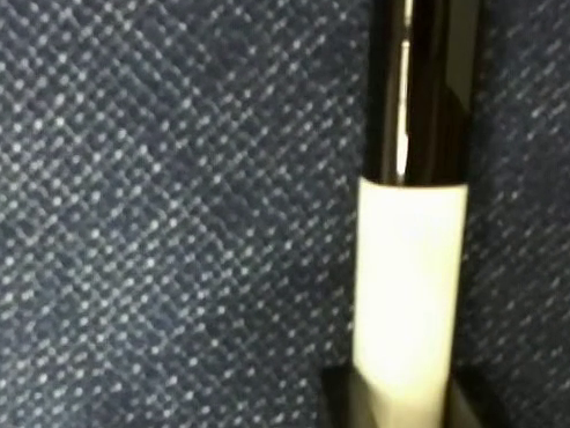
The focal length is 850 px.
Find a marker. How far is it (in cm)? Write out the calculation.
Location: (426, 2)
Edges: (357, 244), (461, 251)
Apparent size = sqrt((461 - 357)^2 + (251 - 244)^2) = 104 px
Real size ≈ 1.8 cm
Distance = focal length * real size / apparent size = 850 * 1.8 / 104 = 14.7 cm
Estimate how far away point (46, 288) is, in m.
0.160
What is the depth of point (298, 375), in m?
0.167
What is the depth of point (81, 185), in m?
0.154
